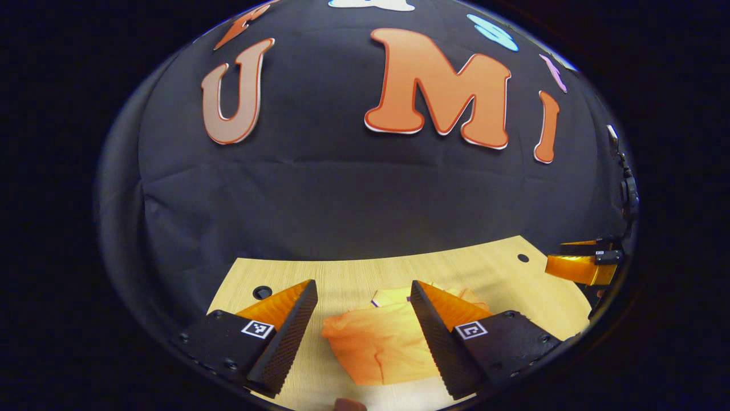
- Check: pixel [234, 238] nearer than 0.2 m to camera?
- no
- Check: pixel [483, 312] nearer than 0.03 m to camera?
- no
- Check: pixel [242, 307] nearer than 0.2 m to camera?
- no
